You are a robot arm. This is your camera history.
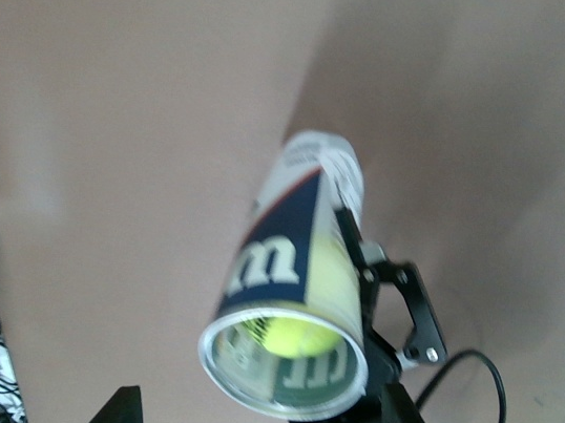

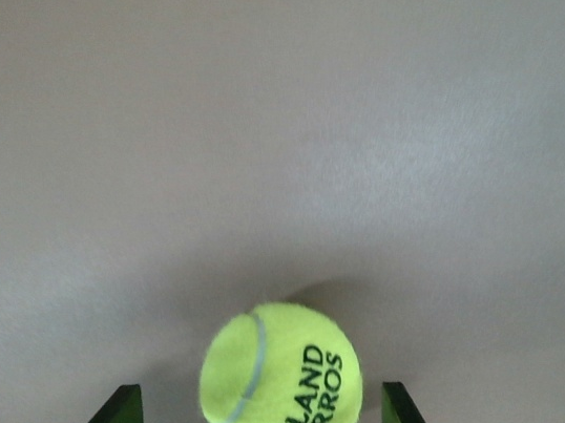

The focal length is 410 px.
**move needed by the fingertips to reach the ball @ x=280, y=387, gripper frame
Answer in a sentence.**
To land the fingertips on the ball @ x=280, y=387, translate the gripper 0.008 m to the right, 0.008 m up and 0.012 m back.

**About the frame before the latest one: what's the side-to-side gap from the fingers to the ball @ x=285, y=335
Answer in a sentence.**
Taken left-right from the claw, the ball @ x=285, y=335 is located 0.009 m to the right.

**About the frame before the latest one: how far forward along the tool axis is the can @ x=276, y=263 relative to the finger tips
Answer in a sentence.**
The axial distance from the jaws to the can @ x=276, y=263 is 0.035 m.

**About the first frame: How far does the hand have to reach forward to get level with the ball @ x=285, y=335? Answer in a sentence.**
Along where the gripper points, the separation between its tips and the ball @ x=285, y=335 is 0.047 m.

